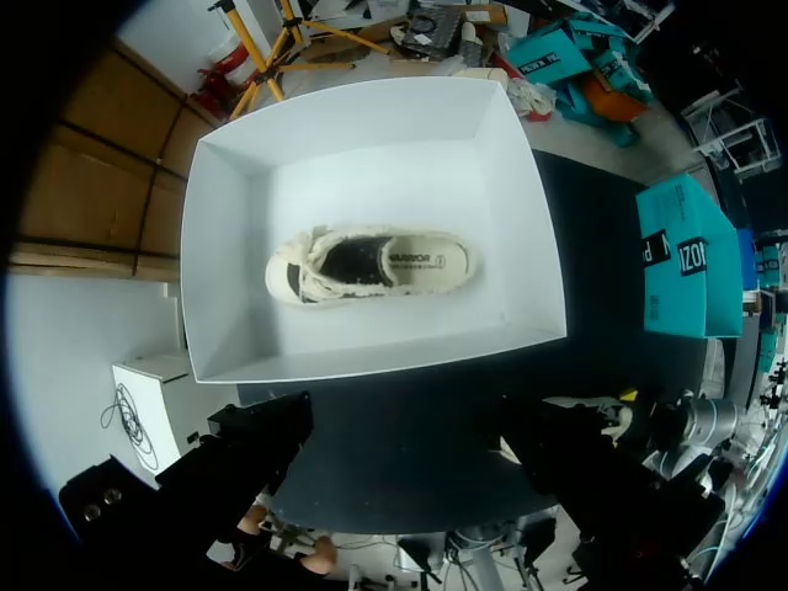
If someone slid the shoe over to the white shoebox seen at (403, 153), would it travel up or down in the frame? Answer: up
Would the shoe be narrow enough for fingers opened to 200 mm? Answer: yes
